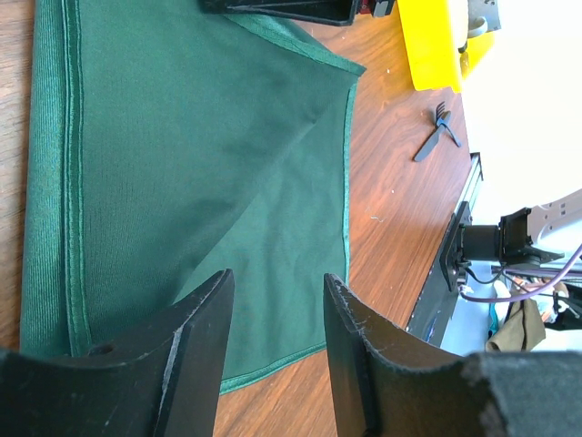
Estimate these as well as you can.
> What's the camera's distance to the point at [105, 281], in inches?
Roughly 6.0 inches.
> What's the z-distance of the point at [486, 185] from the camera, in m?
Roughly 0.851 meters from the viewpoint.
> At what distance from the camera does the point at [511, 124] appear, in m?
The depth is 0.757 meters.
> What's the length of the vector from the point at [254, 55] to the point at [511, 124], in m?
0.726 meters or so.
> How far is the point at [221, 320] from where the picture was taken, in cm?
12.1 centimeters or so.
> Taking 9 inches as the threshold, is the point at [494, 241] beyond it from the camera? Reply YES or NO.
YES
